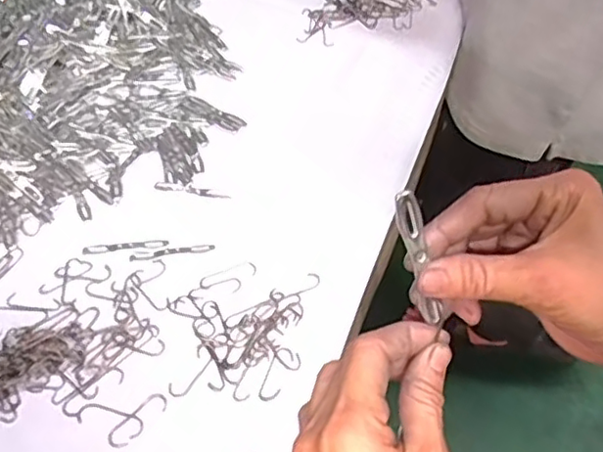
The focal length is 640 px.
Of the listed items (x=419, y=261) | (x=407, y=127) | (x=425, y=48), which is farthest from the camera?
(x=425, y=48)

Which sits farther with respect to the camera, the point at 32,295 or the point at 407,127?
the point at 407,127

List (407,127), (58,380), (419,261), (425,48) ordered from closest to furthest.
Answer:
1. (419,261)
2. (58,380)
3. (407,127)
4. (425,48)

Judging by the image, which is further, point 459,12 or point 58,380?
point 459,12

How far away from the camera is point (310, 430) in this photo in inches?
10.22

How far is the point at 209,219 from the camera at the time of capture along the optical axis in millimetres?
556

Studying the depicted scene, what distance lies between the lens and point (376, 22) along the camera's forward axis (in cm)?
73.9

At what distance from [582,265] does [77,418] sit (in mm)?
354

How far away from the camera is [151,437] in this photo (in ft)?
1.460

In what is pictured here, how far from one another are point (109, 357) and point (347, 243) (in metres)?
0.209

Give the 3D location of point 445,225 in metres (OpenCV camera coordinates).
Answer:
(0.062, 0.000, 0.273)

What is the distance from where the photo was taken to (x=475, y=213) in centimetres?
27.1

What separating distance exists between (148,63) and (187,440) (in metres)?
0.406

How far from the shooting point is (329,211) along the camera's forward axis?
57.0 cm

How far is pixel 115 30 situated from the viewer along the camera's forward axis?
0.685 meters

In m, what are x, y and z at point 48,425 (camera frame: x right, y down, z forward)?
(-0.175, 0.138, 0.450)

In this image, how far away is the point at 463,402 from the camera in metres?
1.157

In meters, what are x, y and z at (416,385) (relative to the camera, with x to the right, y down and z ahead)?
(0.049, 0.069, 0.272)

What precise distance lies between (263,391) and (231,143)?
0.254m

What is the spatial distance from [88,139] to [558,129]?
505 millimetres

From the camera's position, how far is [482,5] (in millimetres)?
665

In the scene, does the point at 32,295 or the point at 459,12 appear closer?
the point at 32,295

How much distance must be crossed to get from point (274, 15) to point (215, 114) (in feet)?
0.597
